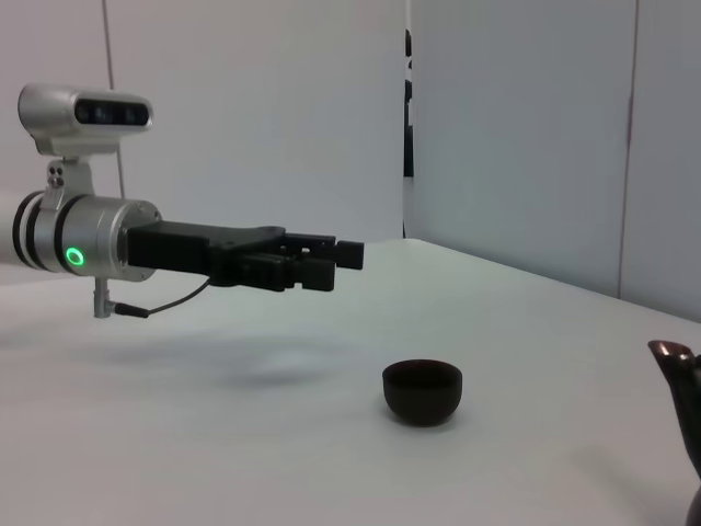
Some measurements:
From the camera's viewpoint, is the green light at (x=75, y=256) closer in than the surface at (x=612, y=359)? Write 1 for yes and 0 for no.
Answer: 1
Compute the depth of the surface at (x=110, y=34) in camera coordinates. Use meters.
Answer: 0.757 meters
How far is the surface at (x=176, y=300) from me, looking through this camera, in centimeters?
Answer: 69.6 centimeters
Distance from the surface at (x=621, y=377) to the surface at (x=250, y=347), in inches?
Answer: 11.5 inches
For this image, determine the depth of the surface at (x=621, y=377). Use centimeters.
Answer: 49.1 centimeters
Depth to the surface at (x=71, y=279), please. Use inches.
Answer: 30.9 inches
